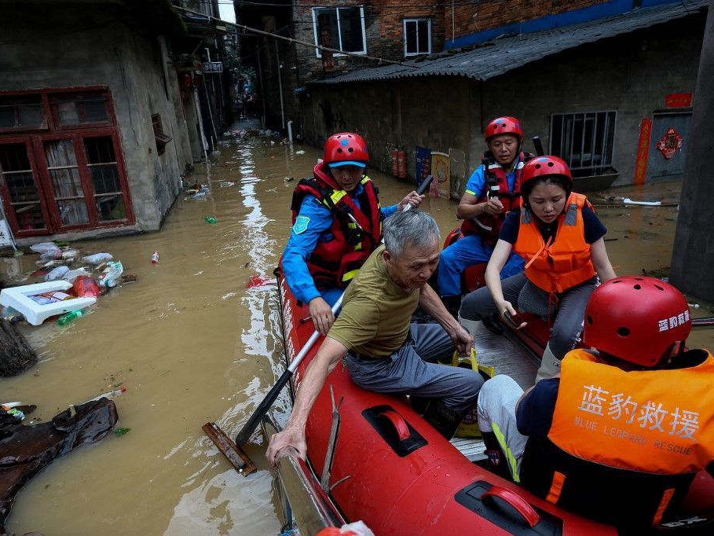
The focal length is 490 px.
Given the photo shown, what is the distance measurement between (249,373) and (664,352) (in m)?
3.78

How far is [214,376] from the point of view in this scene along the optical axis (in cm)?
465

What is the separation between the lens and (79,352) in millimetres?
5156

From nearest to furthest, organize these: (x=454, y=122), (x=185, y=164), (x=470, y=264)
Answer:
(x=470, y=264)
(x=454, y=122)
(x=185, y=164)

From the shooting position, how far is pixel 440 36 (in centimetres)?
1989

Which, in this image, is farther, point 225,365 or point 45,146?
point 45,146

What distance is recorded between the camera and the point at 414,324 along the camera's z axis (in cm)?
307

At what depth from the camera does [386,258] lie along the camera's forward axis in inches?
89.7

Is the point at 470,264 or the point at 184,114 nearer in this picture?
the point at 470,264

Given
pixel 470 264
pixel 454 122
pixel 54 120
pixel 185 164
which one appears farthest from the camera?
pixel 185 164

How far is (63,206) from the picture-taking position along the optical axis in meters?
8.77

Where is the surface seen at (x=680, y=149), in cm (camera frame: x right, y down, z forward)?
(759, -277, 1135)

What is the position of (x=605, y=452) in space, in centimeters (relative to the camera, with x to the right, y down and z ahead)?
(76, 57, 149)

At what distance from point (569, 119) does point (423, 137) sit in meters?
3.24

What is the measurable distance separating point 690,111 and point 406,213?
1184 cm

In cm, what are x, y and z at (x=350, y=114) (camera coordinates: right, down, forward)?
(-22, -543, 1722)

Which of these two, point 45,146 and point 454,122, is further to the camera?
point 454,122

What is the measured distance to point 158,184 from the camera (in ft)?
32.4

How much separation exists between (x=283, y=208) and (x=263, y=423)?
7.70 m

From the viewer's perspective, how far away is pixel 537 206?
295 centimetres

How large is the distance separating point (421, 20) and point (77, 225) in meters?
16.0

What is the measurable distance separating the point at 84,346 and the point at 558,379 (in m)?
5.14

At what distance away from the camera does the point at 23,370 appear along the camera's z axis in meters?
4.80
